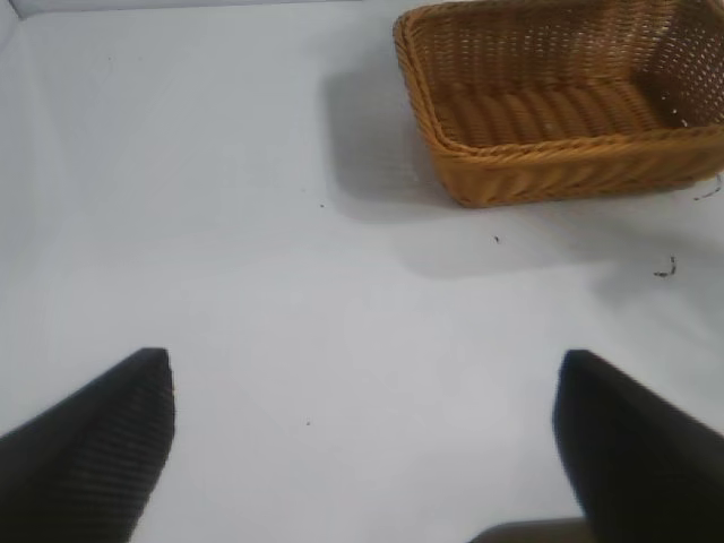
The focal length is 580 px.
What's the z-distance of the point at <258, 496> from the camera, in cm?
Estimated at 32.5 centimetres.
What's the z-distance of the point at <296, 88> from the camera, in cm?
Estimated at 54.3 centimetres.
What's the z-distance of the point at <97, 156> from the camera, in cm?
Estimated at 49.1 centimetres.
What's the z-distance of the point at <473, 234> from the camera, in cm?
Estimated at 43.4 centimetres.
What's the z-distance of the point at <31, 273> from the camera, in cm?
Estimated at 42.0 centimetres.
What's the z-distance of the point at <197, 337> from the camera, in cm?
Estimated at 38.6 centimetres.
